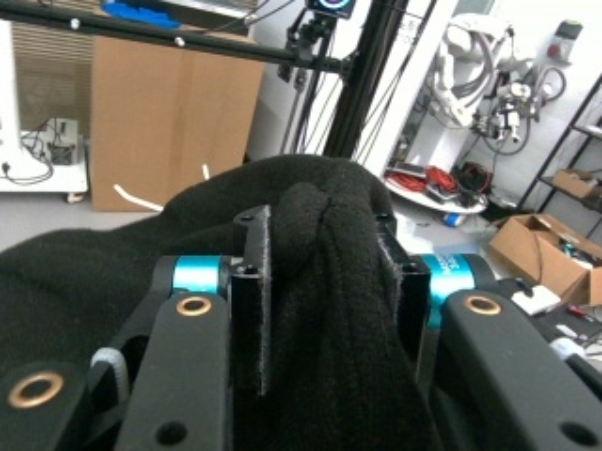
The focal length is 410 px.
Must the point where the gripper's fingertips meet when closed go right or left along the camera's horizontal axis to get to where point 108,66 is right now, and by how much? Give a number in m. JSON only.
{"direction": "left", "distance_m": 0.779}

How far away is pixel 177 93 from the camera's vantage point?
176.2cm

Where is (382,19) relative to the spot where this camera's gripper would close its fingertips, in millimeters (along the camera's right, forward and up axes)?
(226, 1042, 580)

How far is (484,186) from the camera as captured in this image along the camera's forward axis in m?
3.11

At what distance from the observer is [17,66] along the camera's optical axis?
78.35 inches

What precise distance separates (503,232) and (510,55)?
1.12 metres

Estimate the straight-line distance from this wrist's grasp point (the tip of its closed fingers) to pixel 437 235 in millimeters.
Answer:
2737

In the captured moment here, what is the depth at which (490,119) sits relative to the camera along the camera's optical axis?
2703 millimetres

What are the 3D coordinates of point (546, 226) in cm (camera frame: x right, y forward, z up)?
(146.7, 256.7, -0.6)

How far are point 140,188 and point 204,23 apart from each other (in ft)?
2.75

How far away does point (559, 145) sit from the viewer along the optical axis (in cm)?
272.3

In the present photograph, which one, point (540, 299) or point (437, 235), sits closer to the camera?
point (540, 299)

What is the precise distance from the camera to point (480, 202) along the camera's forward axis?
9.925 ft

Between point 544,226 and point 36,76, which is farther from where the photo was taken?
point 544,226

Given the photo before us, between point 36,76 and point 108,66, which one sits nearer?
point 108,66

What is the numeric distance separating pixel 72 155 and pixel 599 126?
310.9 cm

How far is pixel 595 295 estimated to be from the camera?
2219mm

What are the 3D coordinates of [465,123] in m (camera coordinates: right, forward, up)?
(1.009, 2.604, 0.633)

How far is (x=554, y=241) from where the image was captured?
2485 mm

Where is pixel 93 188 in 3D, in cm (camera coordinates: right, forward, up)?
(-98.1, 185.3, 17.3)

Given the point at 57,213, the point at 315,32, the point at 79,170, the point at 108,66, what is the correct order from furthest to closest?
the point at 79,170, the point at 57,213, the point at 108,66, the point at 315,32

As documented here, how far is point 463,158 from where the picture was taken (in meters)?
3.35

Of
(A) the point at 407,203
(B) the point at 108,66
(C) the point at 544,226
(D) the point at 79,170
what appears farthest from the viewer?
(A) the point at 407,203

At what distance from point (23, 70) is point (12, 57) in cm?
36.3

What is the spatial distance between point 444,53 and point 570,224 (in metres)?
1.43

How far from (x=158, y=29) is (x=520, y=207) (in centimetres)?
274.6

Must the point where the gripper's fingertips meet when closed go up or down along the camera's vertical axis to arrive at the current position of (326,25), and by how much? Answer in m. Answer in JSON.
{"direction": "up", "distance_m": 0.577}
